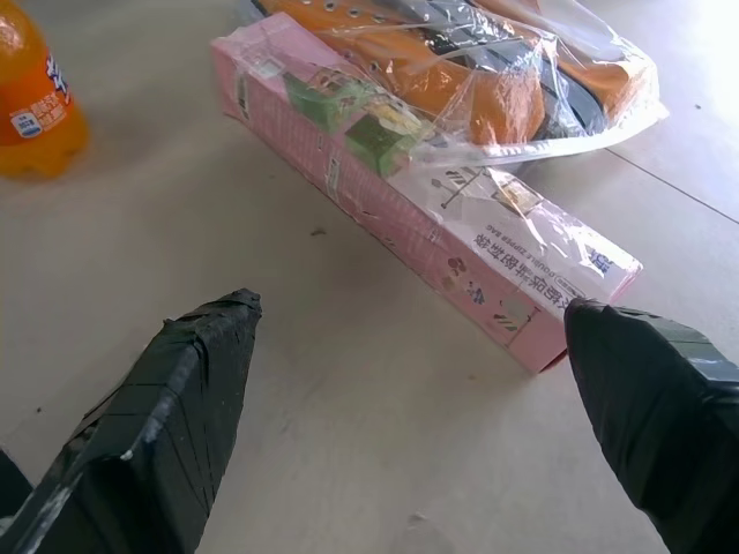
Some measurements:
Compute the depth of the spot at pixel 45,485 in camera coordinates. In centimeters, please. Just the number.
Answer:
5.4
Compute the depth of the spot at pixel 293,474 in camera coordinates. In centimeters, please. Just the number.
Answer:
18.5
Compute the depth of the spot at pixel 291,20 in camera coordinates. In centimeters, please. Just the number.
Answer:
28.7
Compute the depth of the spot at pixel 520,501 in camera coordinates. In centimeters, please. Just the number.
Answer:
18.8
